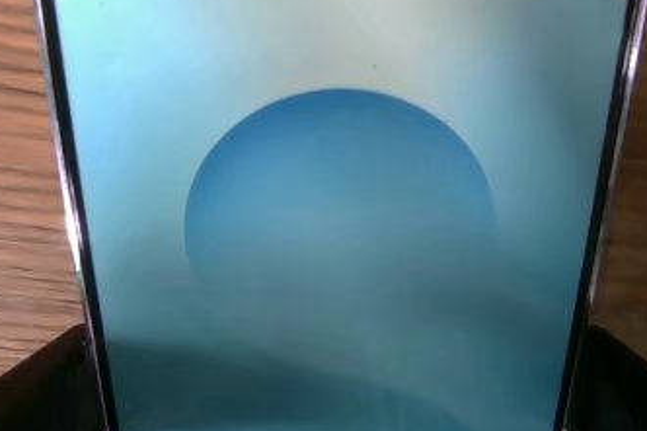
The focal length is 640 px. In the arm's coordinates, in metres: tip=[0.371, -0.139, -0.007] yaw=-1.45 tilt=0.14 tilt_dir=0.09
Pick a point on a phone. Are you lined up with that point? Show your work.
Phone: pixel (342, 24)
Going straight down, the gripper lands at: (340, 360)
Gap right in the picture ~ 0.000 m
Gap up in the picture ~ 0.051 m
Picture right, in the arm's axes = (cos(yaw), sin(yaw)) = (cos(-1.45), sin(-1.45)) = (0.121, -0.993)
Picture up, in the arm's axes = (-sin(yaw), cos(yaw)) = (0.993, 0.121)
Move = gap right * picture right + gap up * picture up = 0.000 * (0.121, -0.993) + 0.051 * (0.993, 0.121) = (0.051, 0.006) m
Goal = tip + move = (0.371, -0.139) + (0.051, 0.006) = (0.422, -0.133) m
Length of the move = sqrt(0.051**2 + 0.006**2) = 0.051 m
Lined up (within 0.02 m)? 0.051 >= 0.02, so no
